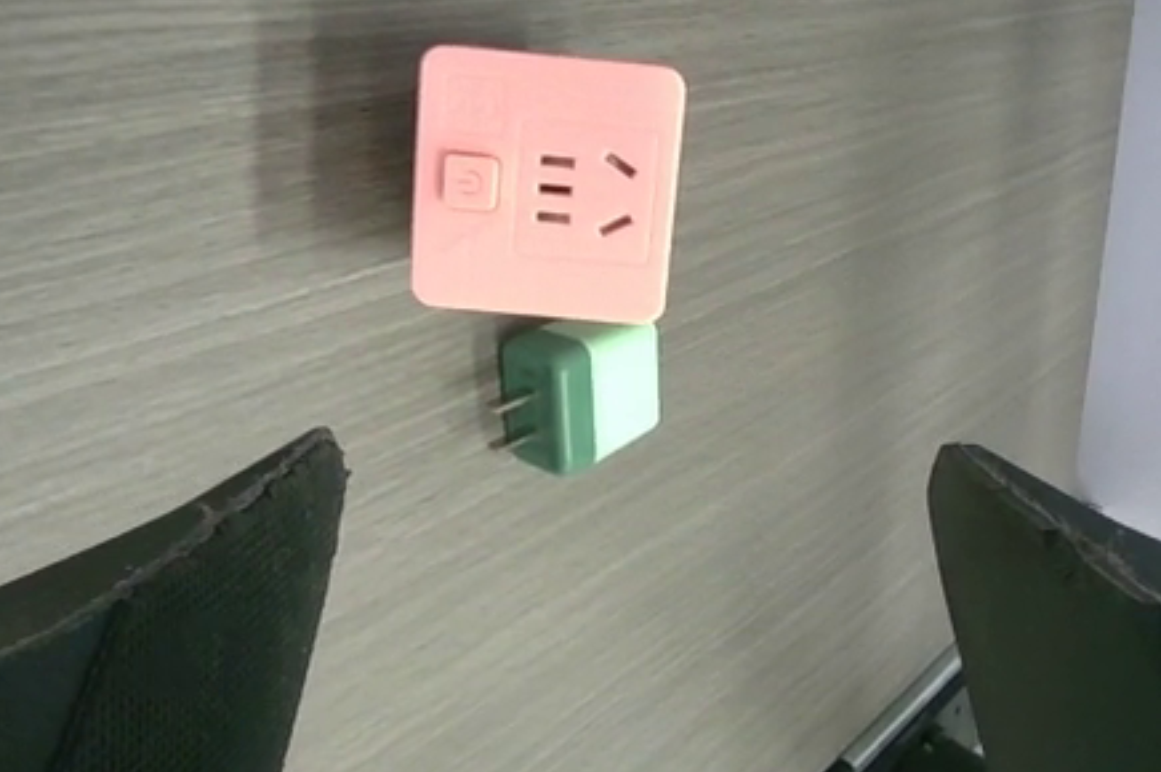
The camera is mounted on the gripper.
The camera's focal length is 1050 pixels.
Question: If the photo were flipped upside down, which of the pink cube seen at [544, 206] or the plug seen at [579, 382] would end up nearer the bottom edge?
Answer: the pink cube

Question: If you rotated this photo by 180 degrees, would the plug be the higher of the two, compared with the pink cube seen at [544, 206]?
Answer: yes

